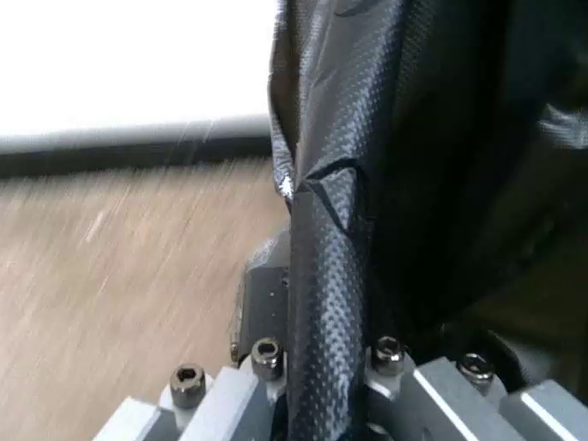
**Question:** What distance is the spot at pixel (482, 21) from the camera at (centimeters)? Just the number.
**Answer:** 13.8

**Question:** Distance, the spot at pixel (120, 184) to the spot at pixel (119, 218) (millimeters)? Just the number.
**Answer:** 36

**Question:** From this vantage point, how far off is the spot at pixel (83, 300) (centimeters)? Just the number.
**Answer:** 40.9

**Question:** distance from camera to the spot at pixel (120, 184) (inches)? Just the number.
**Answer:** 18.7

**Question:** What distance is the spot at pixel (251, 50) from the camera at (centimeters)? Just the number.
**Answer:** 43.0

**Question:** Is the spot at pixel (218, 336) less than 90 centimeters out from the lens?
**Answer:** yes

